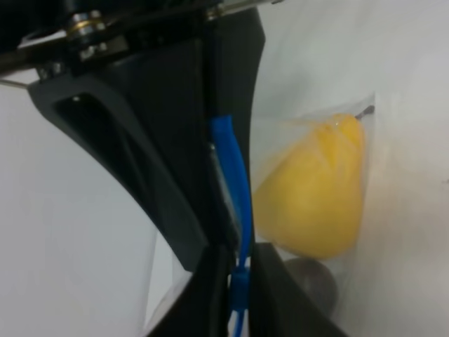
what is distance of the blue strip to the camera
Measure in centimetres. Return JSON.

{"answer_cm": 11.8}

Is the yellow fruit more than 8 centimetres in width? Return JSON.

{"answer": false}

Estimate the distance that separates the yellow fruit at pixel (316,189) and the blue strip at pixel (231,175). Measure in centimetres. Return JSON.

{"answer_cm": 12.0}

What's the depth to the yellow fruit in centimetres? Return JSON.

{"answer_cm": 22.8}

